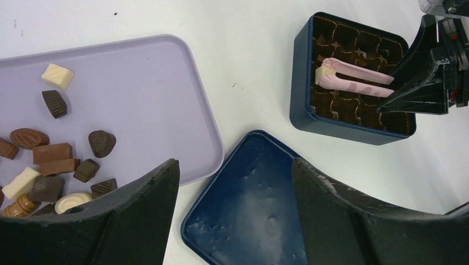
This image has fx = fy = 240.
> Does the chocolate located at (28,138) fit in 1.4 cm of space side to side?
No.
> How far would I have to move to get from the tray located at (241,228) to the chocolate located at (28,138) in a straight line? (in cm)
28.0 cm.
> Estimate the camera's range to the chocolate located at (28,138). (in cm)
27.4 cm.
